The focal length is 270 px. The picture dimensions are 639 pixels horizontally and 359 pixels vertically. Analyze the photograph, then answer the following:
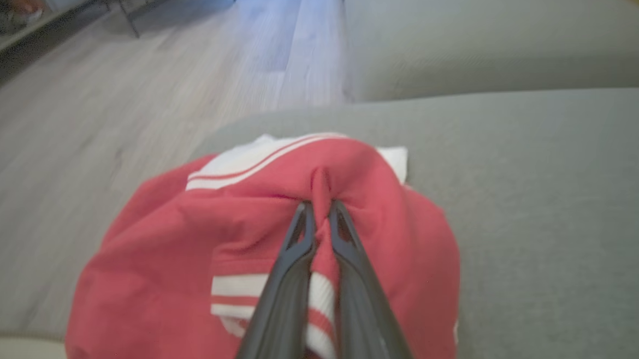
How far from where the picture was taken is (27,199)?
77.2 cm

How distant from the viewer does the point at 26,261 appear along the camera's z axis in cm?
63.3

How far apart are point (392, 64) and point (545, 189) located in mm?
334

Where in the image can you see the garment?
(178, 233)

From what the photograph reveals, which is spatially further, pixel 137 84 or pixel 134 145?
pixel 137 84

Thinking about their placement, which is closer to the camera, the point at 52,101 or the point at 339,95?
the point at 339,95

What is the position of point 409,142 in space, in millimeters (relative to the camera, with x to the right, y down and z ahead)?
(78, -32, 231)

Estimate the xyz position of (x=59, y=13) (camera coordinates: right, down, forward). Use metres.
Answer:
(-1.635, -1.047, 1.598)

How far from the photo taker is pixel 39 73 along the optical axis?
4.478ft

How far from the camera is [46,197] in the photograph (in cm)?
77.1

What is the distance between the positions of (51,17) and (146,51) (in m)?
0.809

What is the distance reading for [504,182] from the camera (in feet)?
0.619

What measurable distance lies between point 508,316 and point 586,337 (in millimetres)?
36

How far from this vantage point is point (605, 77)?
1.309ft

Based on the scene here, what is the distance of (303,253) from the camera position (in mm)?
79

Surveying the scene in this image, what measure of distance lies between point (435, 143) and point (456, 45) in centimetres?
28.5

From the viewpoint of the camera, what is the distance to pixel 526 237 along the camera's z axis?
15.9 centimetres

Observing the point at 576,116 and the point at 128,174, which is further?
the point at 128,174
